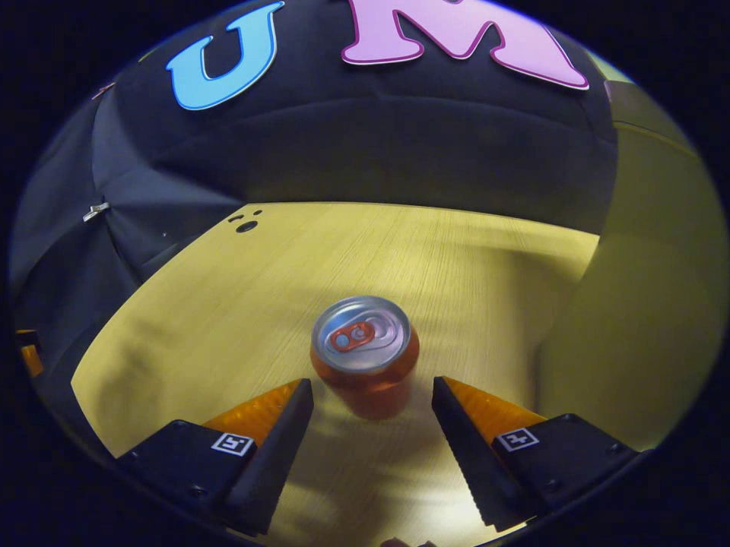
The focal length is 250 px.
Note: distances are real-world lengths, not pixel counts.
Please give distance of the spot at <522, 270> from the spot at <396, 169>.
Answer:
28.6 centimeters
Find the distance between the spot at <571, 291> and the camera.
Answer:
25.4 centimeters
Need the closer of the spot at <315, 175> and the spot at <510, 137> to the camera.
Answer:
the spot at <510, 137>
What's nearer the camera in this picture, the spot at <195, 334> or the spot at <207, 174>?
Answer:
the spot at <195, 334>
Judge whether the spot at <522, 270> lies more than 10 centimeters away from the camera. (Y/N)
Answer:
Y
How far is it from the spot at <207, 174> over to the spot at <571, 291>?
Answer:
81.9 centimeters
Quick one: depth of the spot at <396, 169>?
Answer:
40.1 centimeters
